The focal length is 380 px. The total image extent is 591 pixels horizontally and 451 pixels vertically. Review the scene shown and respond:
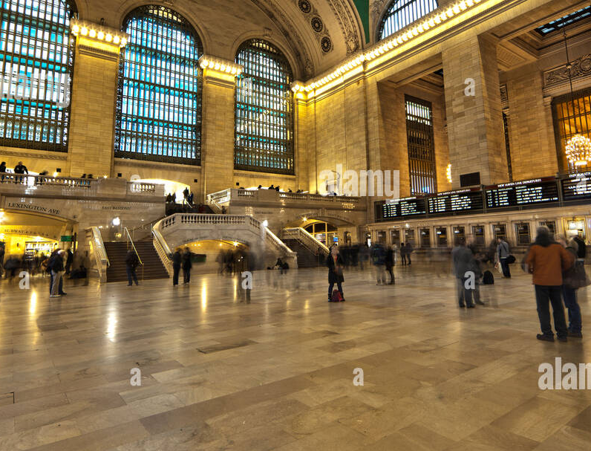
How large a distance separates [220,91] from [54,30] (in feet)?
34.0

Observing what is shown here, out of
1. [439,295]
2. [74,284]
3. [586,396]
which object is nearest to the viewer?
[586,396]

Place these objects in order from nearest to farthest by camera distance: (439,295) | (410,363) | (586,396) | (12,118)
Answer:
(586,396) → (410,363) → (439,295) → (12,118)

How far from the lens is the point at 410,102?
110ft

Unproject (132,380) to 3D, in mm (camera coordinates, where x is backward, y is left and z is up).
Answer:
(-3957, 1480, -1474)

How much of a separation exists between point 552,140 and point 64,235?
29127mm

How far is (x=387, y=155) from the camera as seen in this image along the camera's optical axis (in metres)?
27.6

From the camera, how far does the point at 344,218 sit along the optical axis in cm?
2677

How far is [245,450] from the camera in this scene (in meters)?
2.40

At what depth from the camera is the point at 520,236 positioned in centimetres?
1712

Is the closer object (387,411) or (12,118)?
(387,411)

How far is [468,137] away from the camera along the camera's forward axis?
2045 centimetres

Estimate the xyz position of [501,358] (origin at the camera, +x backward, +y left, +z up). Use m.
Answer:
(-3.78, -2.24, -1.44)

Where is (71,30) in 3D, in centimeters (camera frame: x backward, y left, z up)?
(-2708, 1387, 1255)

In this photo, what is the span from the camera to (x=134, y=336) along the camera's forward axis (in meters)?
6.02

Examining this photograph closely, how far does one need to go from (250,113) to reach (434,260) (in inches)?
794

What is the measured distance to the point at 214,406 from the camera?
3.18m

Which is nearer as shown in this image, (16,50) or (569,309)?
(569,309)

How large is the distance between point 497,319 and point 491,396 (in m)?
3.35

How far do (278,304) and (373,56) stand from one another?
2491 centimetres

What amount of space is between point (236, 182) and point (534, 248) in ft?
90.4

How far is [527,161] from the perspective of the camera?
23.5 meters

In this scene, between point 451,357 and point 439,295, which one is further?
point 439,295
